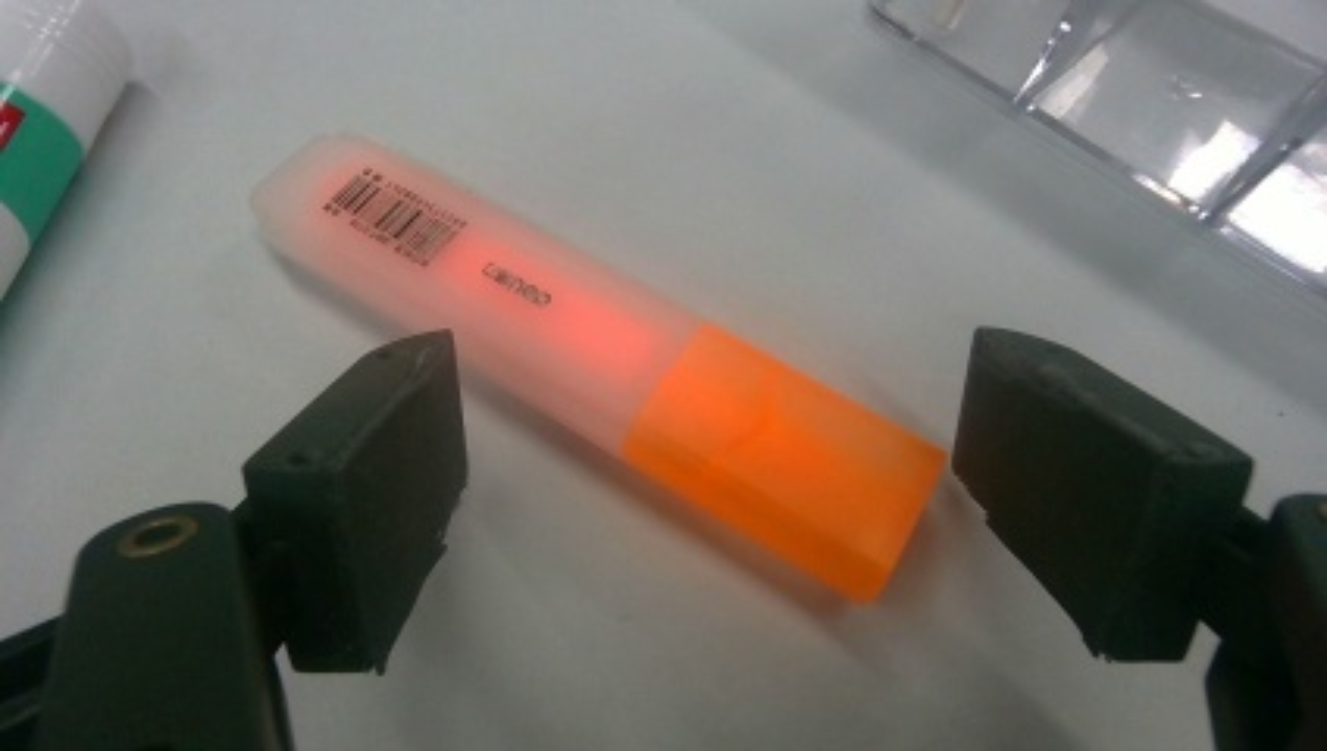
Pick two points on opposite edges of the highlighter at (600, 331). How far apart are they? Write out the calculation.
Actual span ≈ 2.6 cm
Opposite edges: (552, 417), (631, 279)
Apparent span = sqrt((631 - 552)^2 + (417 - 279)^2) = 159 px
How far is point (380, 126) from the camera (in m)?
0.139
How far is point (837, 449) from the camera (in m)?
0.092
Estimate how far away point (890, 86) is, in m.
0.143
